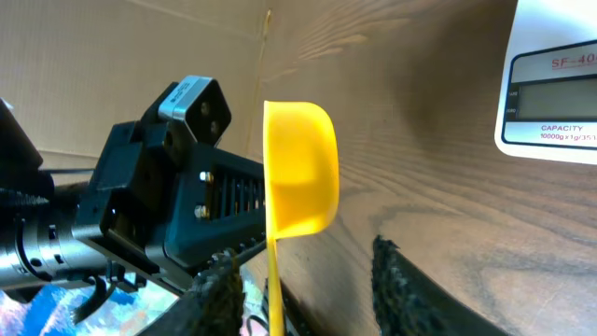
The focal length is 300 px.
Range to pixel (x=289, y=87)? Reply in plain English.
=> Roughly 61.5 cm.
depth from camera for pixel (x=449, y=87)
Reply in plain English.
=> It's about 25.7 cm away.
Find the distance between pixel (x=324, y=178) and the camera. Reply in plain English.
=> It's about 12.8 cm away.
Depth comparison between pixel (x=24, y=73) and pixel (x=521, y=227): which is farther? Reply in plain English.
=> My answer is pixel (x=24, y=73).
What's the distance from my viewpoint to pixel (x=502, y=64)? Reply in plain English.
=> Close to 21.7 cm.
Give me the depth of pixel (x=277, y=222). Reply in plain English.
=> The camera is 12.5 cm from pixel (x=277, y=222).
